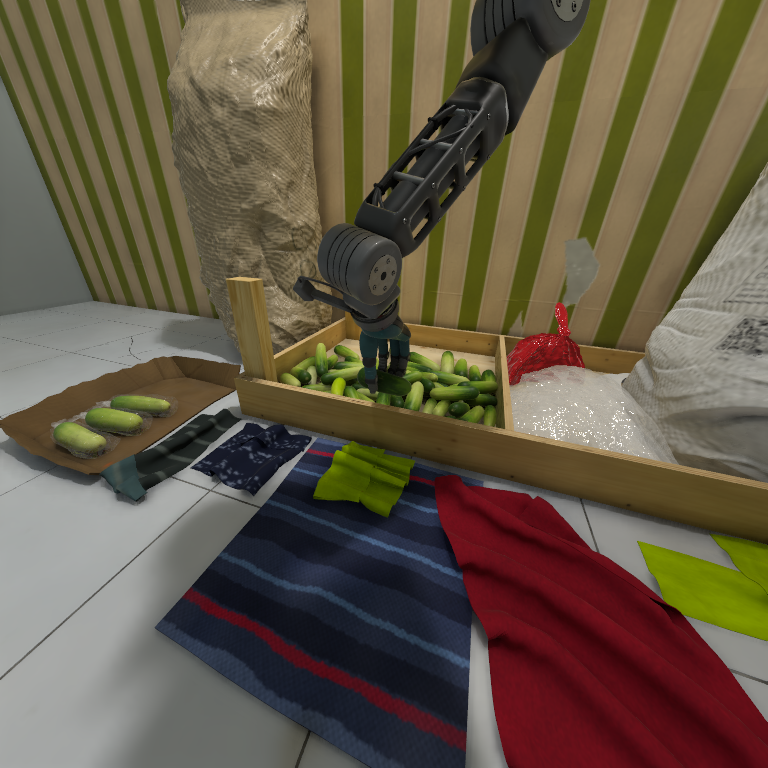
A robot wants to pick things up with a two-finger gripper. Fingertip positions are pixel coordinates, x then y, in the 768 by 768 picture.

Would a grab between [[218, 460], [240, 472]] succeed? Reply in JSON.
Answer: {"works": false, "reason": "slips"}

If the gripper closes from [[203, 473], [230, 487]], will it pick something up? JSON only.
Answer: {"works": false, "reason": "off_balance"}

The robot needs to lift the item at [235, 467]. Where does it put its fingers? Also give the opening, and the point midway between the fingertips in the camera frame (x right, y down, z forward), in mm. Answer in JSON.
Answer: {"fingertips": [[246, 438], [275, 448]], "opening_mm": 77, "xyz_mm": [-249, 120, 590]}

